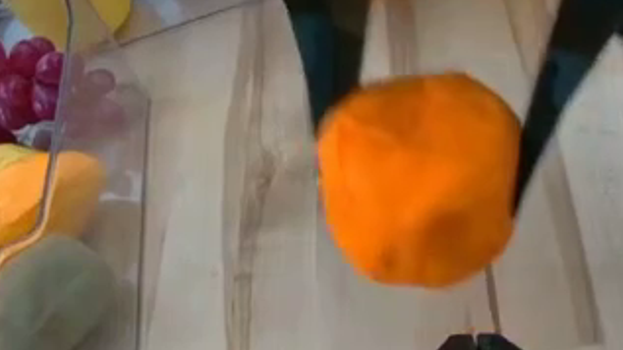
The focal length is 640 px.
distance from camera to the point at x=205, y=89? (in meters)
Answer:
About 0.431 m.
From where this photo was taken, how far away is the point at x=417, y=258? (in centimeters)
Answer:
About 18.5 cm.
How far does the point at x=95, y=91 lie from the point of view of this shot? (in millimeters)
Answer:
About 434 mm.
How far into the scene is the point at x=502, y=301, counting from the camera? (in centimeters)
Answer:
About 27.7 cm.
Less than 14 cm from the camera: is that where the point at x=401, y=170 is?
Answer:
Nope.
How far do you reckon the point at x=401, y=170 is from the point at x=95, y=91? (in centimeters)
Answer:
About 29.7 cm.
